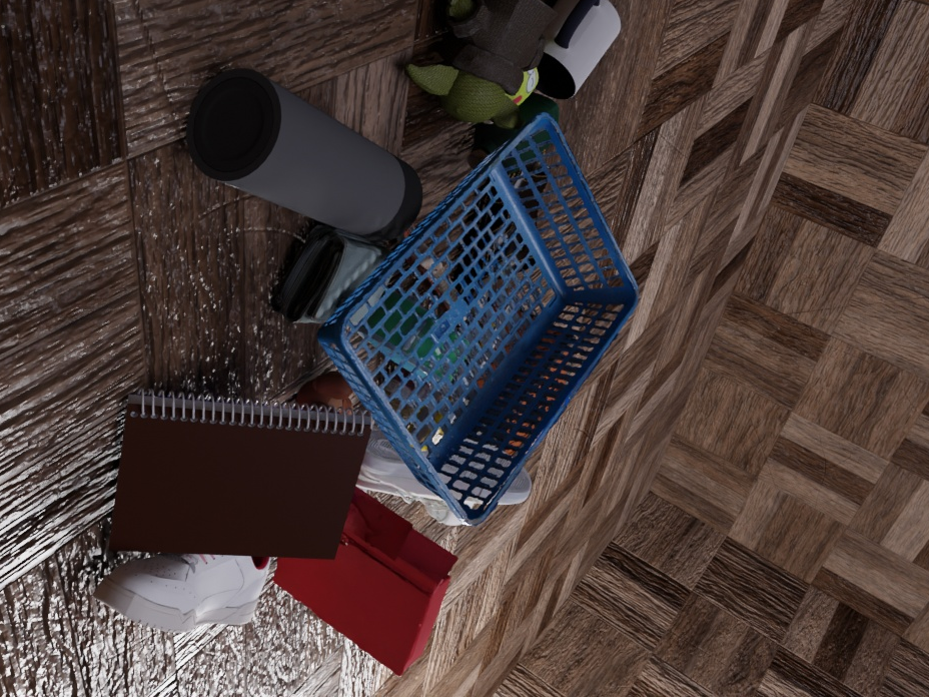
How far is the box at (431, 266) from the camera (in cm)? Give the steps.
Opposite edges: (426, 218), (426, 310)
Actual size parallel to the image plane ~ 10.5 cm
Apparent size = 310 - 218 = 92 px
Focal length ~ 920 px
Depth = focal length * actual size / apparent size = 920 * 10.5 / 92 = 105.0 cm
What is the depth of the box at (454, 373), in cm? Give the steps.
Opposite edges: (428, 297), (428, 452)
Actual size parallel to the image plane ~ 19.4 cm
Apparent size = 452 - 297 = 155 px
Depth = focal length * actual size / apparent size = 920 * 19.4 / 155 = 115.1 cm
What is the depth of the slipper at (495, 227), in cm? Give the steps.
Opposite edges: (477, 149), (451, 280)
Actual size parallel to the image plane ~ 16.8 cm
Apparent size = sqrt((477 - 451)**2 + (280 - 149)**2) = 134 px
Depth = focal length * actual size / apparent size = 920 * 16.8 / 134 = 115.3 cm
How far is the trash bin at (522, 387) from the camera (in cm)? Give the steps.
Opposite edges: (568, 334), (488, 444)
Actual size parallel to the image plane ~ 19.1 cm
Apparent size = sqrt((568 - 488)**2 + (444 - 334)**2) = 136 px
Depth = focal length * actual size / apparent size = 920 * 19.1 / 136 = 129.2 cm
